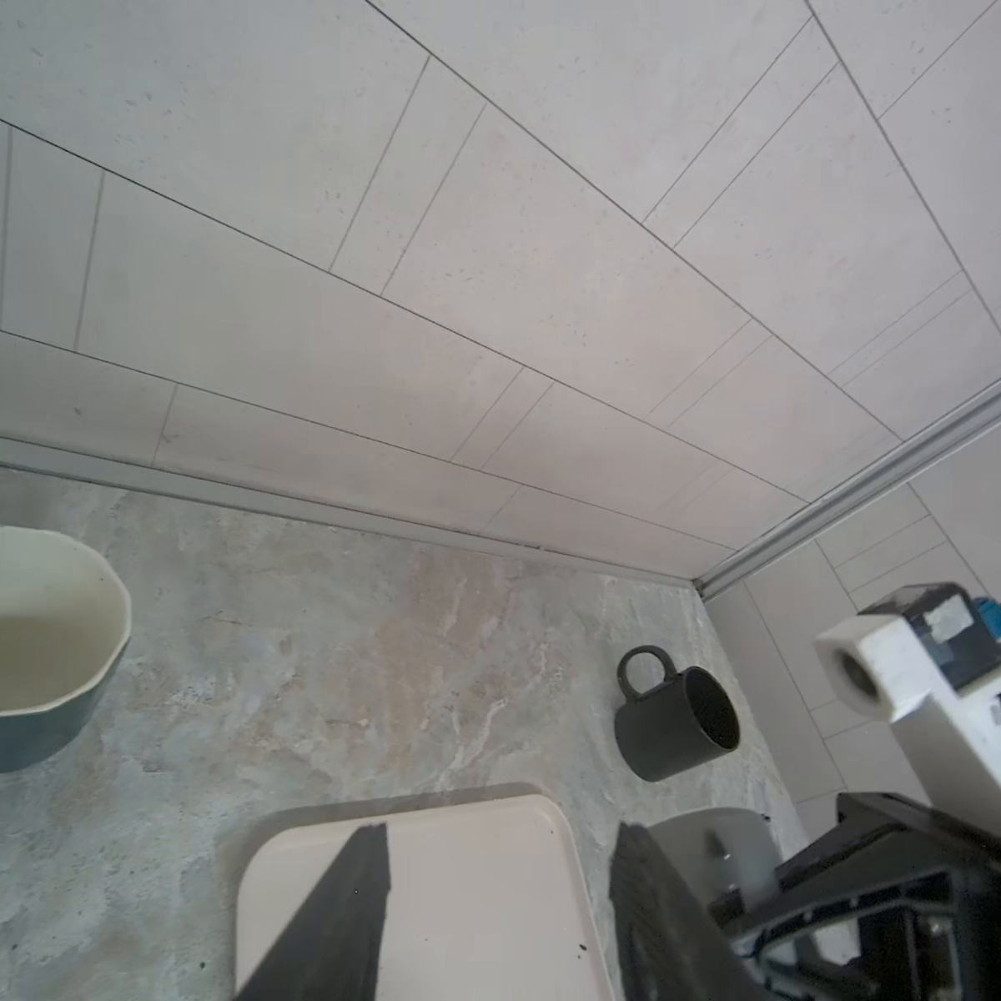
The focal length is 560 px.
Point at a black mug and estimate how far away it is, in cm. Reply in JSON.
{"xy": [680, 721], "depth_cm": 53.7}
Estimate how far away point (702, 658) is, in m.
0.786
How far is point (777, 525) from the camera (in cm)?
84.7
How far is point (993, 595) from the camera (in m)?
0.666
